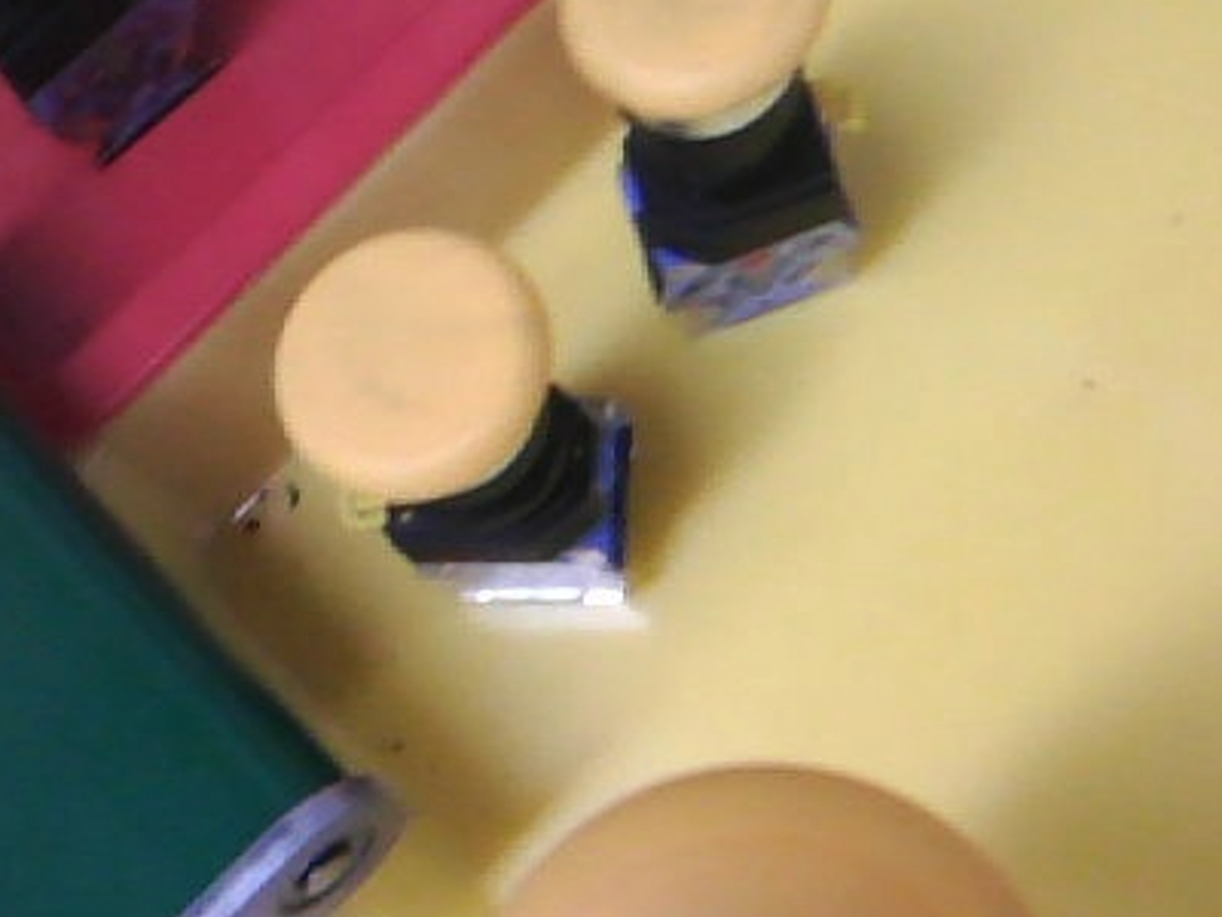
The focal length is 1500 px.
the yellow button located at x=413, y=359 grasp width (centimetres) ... 3.8
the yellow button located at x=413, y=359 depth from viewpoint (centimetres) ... 20.4
